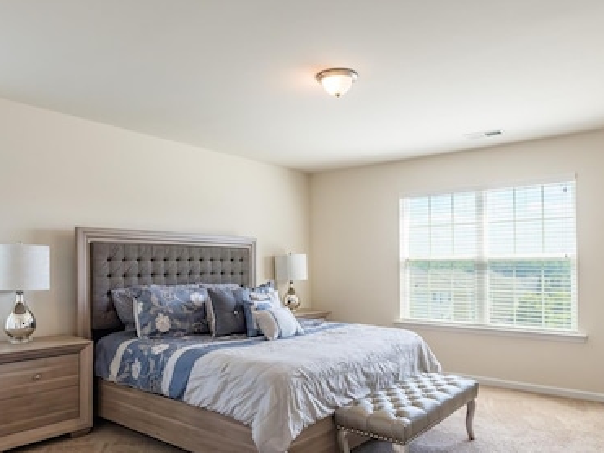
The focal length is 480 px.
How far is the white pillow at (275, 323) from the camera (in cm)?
372.9
